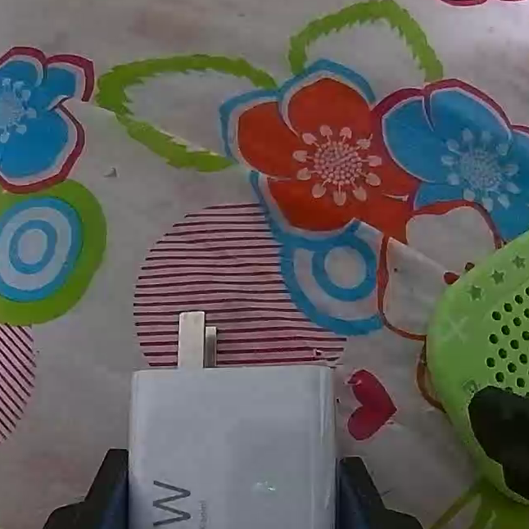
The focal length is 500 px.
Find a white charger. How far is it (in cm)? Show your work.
Position in the image: (232, 449)
Edge pixels: (129, 467), (335, 470)
Span in the image = sqrt((335 - 129)^2 + (470 - 467)^2) = 206 px
True span ≈ 4.4 cm
Distance = focal length * true span / span in the image = 500 * 4.4 / 206 = 10.7 cm
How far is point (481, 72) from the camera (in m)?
0.157
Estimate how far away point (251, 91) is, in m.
0.160
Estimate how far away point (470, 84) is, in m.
0.155
